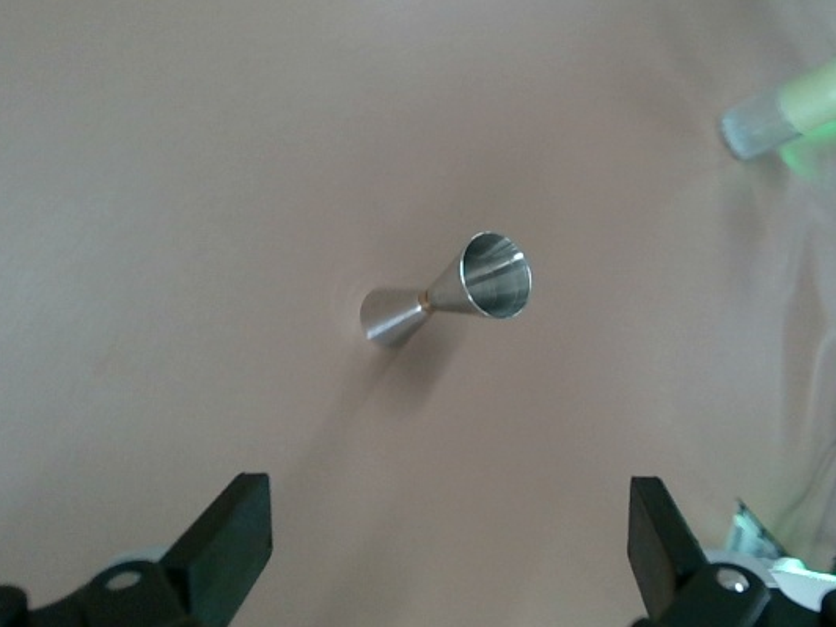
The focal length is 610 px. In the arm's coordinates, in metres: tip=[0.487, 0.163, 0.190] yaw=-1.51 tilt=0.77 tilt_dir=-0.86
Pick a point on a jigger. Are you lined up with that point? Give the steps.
Jigger: at (487, 282)
Where the gripper would land if lowered straight down: (238, 484)
Error right in the image ≈ 0.092 m
Error up in the image ≈ 0.101 m
Image right, in the arm's axes = (cos(yaw), sin(yaw)) = (cos(-1.51), sin(-1.51)) = (0.061, -0.998)
Image up, in the arm's axes = (-sin(yaw), cos(yaw)) = (0.998, 0.061)
Move = error right * image right + error up * image up = 0.092 * (0.061, -0.998) + 0.101 * (0.998, 0.061) = (0.106, -0.086) m
Target = tip + move = (0.487, 0.163) + (0.106, -0.086) = (0.593, 0.077) m
Distance to move = sqrt(0.106^2 + (-0.086)^2) = 0.136 m
Lined up (within 0.02 m)? 0.136 >= 0.02, so no
